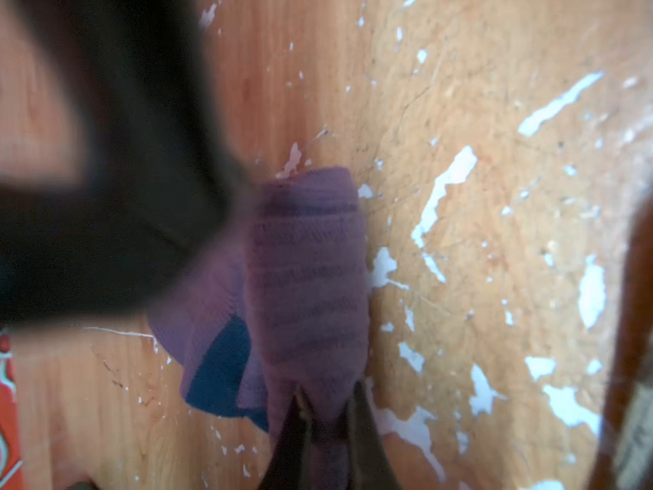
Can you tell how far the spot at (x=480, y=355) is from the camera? 87 millimeters
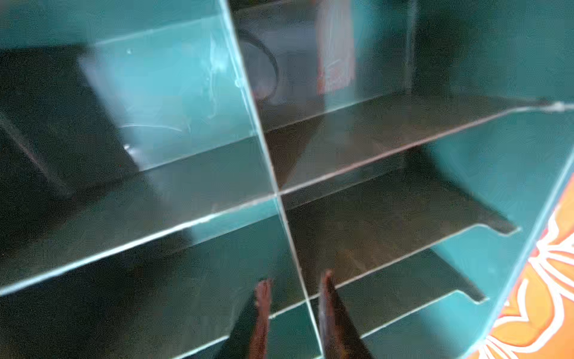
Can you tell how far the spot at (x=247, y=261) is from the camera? 125 millimeters
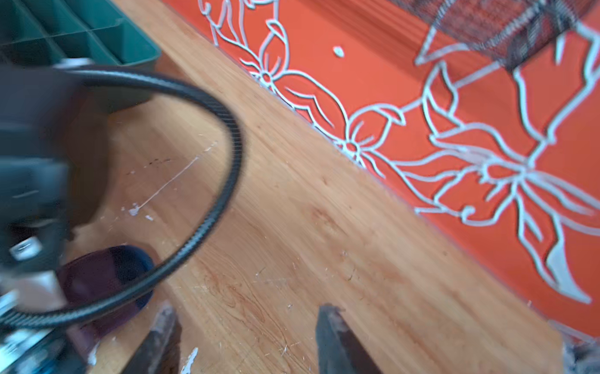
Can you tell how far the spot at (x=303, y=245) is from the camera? 426 millimeters
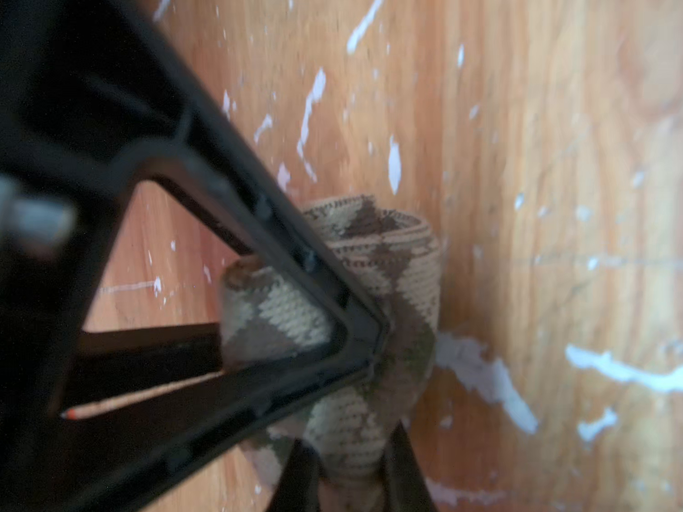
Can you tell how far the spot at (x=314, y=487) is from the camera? 63 millimeters
